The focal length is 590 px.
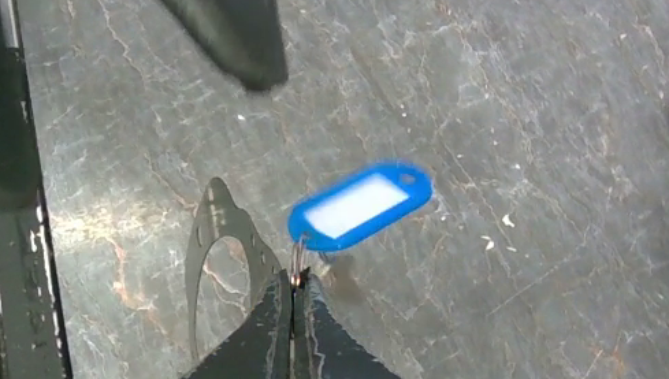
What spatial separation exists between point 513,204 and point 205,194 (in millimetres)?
244

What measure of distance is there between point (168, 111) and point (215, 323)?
17.1 centimetres

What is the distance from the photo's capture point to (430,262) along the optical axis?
462mm

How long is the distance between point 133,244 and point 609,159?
38.8 centimetres

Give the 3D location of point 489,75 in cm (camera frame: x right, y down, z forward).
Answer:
(12.8, -9.4, 50.5)

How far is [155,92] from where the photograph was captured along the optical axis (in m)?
0.470

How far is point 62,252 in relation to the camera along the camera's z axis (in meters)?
0.433

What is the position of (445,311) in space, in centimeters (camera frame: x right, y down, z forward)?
(8.4, 9.4, 45.5)

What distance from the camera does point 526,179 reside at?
0.487 metres

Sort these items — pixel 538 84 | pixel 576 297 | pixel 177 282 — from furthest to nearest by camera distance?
1. pixel 538 84
2. pixel 576 297
3. pixel 177 282

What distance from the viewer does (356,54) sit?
1.631ft

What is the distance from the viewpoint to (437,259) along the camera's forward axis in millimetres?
464

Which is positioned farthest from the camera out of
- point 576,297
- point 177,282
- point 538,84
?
point 538,84

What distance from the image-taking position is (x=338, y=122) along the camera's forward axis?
1.579 ft

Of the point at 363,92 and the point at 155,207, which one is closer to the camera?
the point at 155,207

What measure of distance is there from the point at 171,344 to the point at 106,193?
0.126 meters

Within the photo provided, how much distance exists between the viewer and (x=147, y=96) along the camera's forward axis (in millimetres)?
469

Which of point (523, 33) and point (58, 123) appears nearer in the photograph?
point (58, 123)

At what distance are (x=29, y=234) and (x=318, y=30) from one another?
28.0cm

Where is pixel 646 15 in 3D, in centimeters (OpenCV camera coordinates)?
(27.0, -15.0, 53.5)

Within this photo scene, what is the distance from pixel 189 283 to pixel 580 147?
1.096 ft

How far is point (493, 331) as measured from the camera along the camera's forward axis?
1.493 ft
